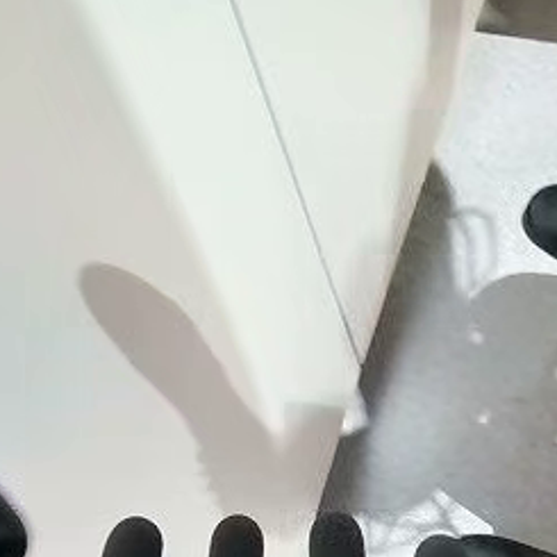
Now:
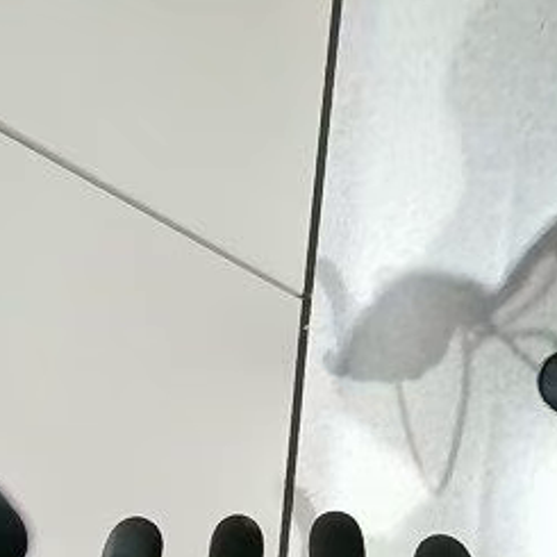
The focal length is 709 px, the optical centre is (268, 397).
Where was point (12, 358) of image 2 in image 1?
[180, 296]
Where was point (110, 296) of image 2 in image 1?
[255, 278]
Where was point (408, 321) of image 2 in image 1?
[452, 416]
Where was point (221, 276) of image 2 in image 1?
[323, 308]
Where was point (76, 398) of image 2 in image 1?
[205, 368]
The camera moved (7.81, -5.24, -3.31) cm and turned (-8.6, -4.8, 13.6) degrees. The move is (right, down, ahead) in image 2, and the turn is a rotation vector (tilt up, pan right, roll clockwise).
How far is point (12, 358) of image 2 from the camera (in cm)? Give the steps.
In image 1: (180, 296)
Lens distortion: small
Without the rotation = (180, 296) rotated by (8.6, 4.8, -13.6) degrees = (203, 204)
Parallax in x = 203 - 12 = 191 px
Pixels from centre = 203 - 268 = -65 px
Depth = (focal length · move right - pixels from centre · move ahead) / parallax = (709 · 7.81 - (-65) · (-3.31)) / 191 = (5537.29 - 215.15) / 191 = 5322.14 / 191 = 27.9 cm
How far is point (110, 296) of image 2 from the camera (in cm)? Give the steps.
In image 1: (255, 278)
Lens distortion: small
Without the rotation = (255, 278) rotated by (8.6, 4.8, -13.6) degrees = (273, 165)
Parallax in x = 273 - 110 = 163 px
Pixels from centre = 273 - 268 = 5 px
Depth = (focal length · move right - pixels from centre · move ahead) / parallax = (709 · 7.81 - 5 · (-3.31)) / 163 = (5537.29 - (-16.55)) / 163 = 5553.84 / 163 = 34.1 cm
